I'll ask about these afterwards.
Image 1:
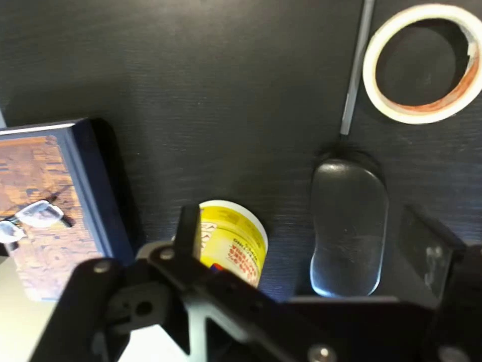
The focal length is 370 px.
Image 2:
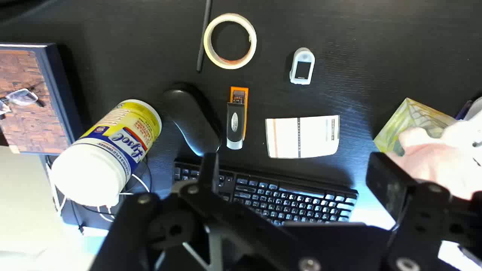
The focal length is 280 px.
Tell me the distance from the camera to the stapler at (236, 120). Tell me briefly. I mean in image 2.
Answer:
I'd say 503 millimetres.
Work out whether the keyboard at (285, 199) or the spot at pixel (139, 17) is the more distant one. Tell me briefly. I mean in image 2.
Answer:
The keyboard at (285, 199) is further.
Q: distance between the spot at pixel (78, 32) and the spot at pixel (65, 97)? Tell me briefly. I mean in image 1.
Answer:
About 77 millimetres apart.
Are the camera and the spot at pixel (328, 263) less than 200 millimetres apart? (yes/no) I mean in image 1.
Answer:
No
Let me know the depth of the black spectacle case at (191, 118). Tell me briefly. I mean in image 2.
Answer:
Its depth is about 553 millimetres.
